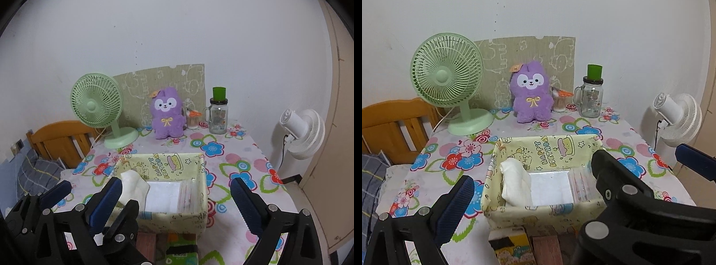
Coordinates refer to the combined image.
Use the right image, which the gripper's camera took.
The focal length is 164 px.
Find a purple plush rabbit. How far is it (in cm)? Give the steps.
Location: (531, 96)
Endpoints: (512, 96), (551, 89)
Size in the image = √((551 − 512)² + (96 − 89)²) = 40 px
Real size ≈ 13.7 cm
Distance from the camera = focal length × real size ÷ size in the image = 164 × 13.7 ÷ 40 = 56.2 cm
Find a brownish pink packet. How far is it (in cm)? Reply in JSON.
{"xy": [548, 251], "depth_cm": 19.8}
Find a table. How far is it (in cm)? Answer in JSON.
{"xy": [624, 156], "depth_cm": 39.1}
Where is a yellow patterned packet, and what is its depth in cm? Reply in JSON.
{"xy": [513, 249], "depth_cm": 16.9}
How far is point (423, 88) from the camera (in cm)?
36.4
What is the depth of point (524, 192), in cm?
26.0
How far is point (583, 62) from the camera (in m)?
0.605
